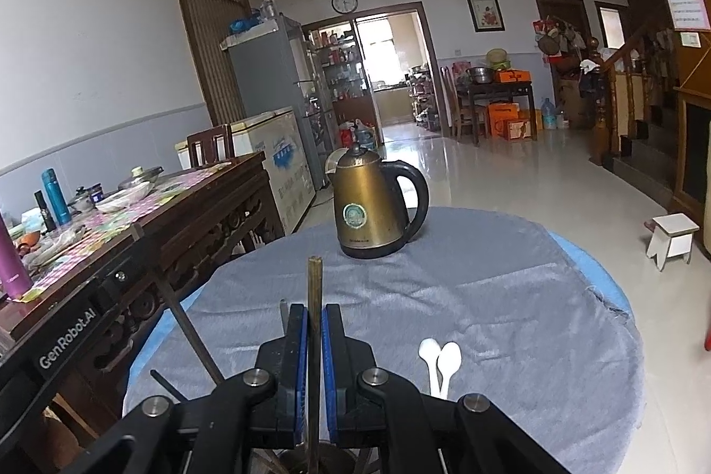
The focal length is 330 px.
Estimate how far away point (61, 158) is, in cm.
126.6
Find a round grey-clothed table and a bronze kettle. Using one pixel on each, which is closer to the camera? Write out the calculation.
Round grey-clothed table: at (517, 321), depth ≈ 39.8 cm
Bronze kettle: at (371, 206), depth ≈ 64.5 cm
Depths: 39.8 < 64.5
Answer: round grey-clothed table
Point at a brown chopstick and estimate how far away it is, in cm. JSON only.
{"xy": [314, 278], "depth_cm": 12.9}
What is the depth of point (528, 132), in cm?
341.1
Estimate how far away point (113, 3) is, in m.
1.50
